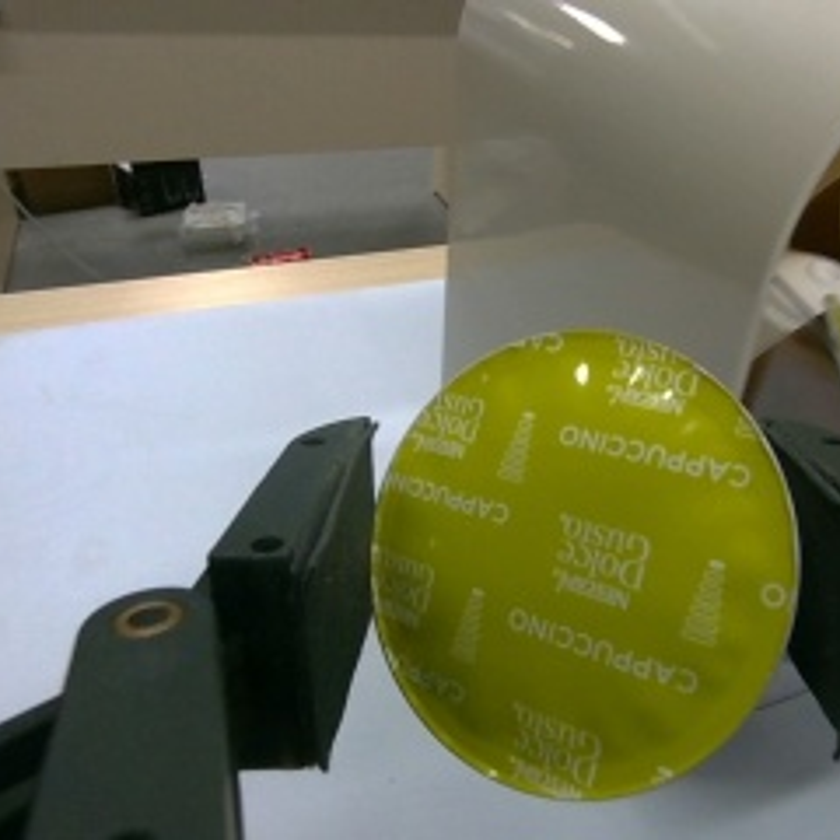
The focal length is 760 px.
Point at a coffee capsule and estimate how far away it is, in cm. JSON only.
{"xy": [586, 565], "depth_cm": 7.4}
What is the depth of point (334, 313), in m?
0.432
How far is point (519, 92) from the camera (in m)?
0.208
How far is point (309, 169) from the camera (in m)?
2.299
